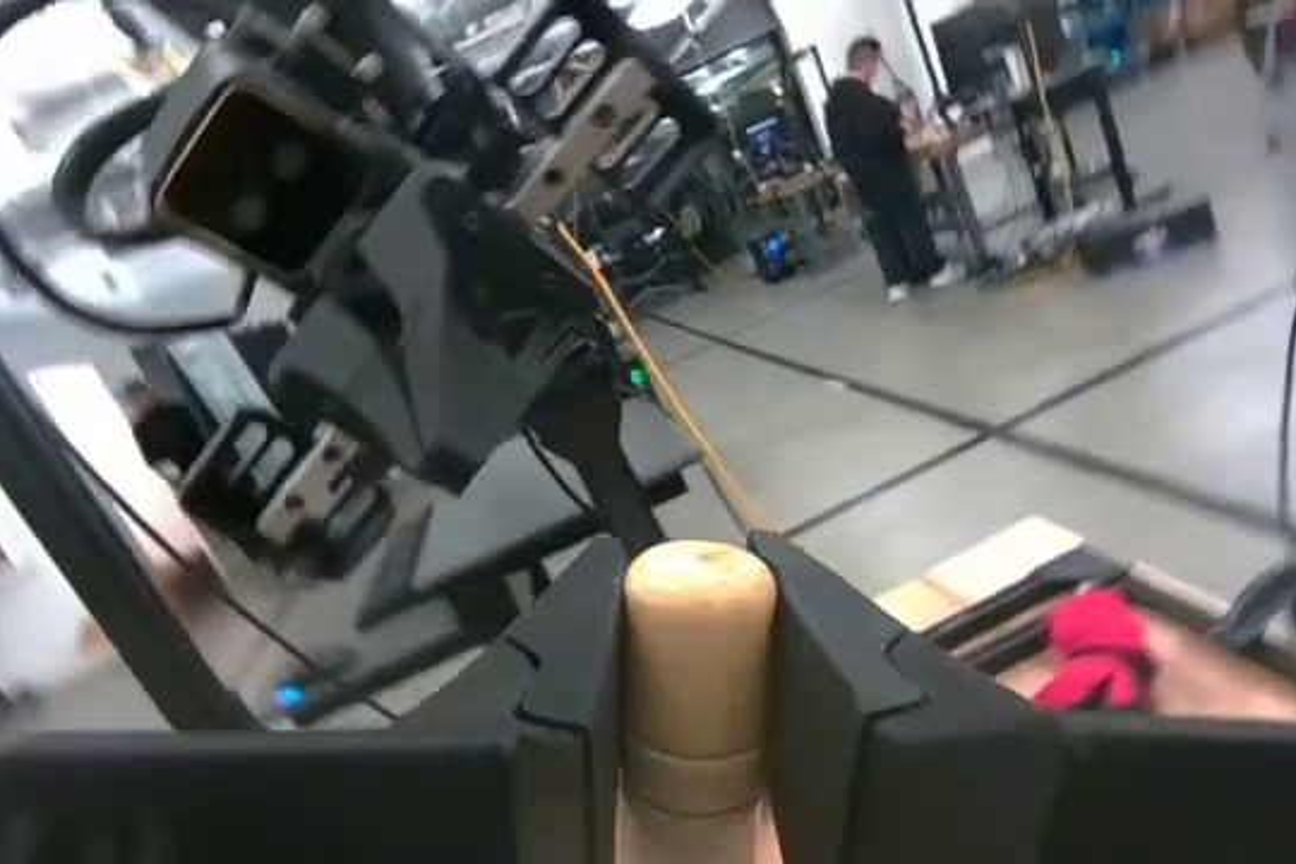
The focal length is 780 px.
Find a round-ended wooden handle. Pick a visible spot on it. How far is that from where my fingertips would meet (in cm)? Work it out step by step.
Where the fingertips would meet: at (681, 570), depth ~ 10.9 cm
Round-ended wooden handle: at (699, 589), depth ~ 8.3 cm
Ahead = object depth - fingertip depth = 8.3 - 10.9 = -2.6 cm
Right of the fingertips ~ -0.1 cm
Down from the fingertips ~ -0.2 cm
Total distance = sqrt(ahead**2 + right**2 + down**2) = sqrt((-2.6)**2 + (-0.1)**2 + (-0.2)**2) = 2.6 cm
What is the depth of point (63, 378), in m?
5.336
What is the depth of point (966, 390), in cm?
340.2
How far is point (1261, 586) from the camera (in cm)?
58.3
